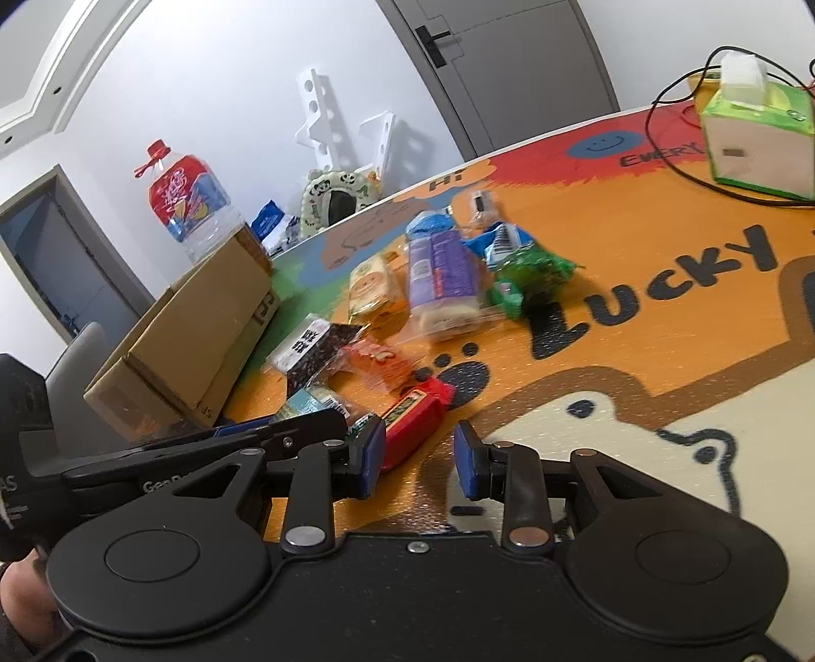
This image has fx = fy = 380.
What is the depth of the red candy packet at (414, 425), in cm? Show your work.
True size ≈ 2.3 cm
Edges: (394, 405), (427, 438)
Size in pixels = √((427 − 394)² + (438 − 405)²) = 47 px
Depth = focal length × true size ÷ size in pixels = 380 × 2.3 ÷ 47 = 18.6 cm
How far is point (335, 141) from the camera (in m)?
1.746
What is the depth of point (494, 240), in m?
0.250
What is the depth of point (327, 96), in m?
1.615
